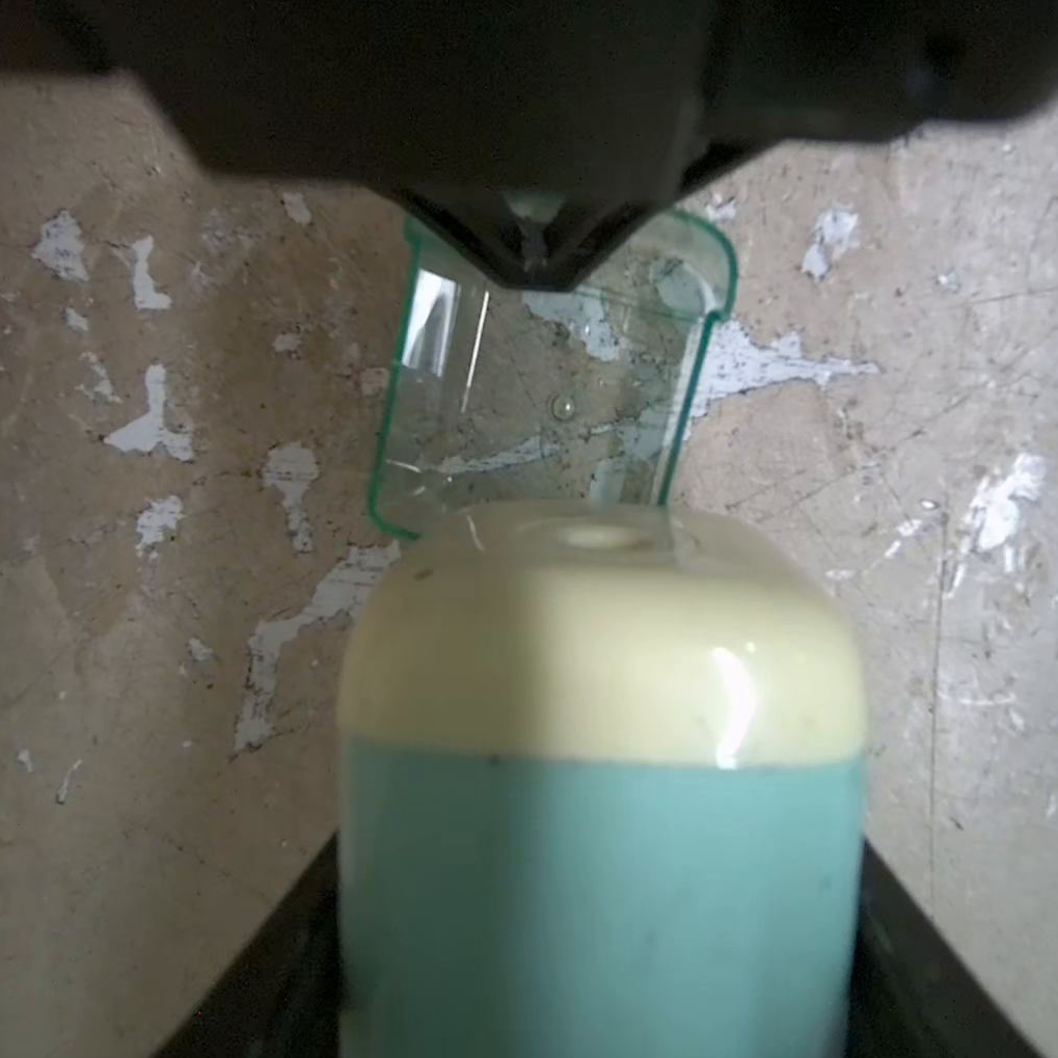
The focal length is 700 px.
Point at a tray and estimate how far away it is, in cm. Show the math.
Pixel: (560, 372)
Edges: (390, 381), (698, 370)
Span in the image = √((698 − 390)² + (381 − 370)²) = 308 px
Actual span ≈ 6.6 cm
Distance = focal length × actual span / span in the image = 700 × 6.6 / 308 = 15.0 cm
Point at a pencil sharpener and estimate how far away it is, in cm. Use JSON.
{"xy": [601, 804], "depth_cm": 6.2}
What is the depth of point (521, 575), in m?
0.068
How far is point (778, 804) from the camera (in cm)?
6.4
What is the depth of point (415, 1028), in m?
0.065
